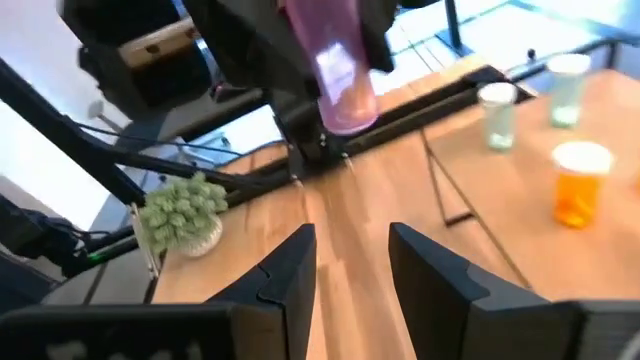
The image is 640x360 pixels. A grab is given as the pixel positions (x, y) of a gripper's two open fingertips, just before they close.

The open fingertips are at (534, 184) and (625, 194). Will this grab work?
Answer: Yes

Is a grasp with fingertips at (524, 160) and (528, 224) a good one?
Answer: No

